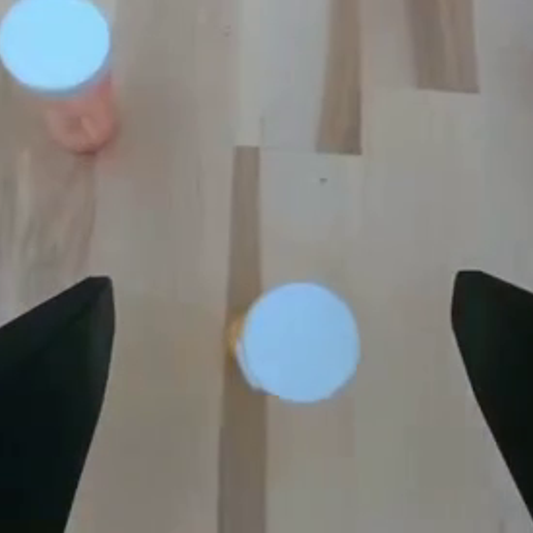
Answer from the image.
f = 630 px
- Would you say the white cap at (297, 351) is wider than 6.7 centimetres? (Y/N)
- N
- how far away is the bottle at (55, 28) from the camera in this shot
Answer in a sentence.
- Relative to the camera, the bottle at (55, 28) sits at a depth of 15.0 centimetres.
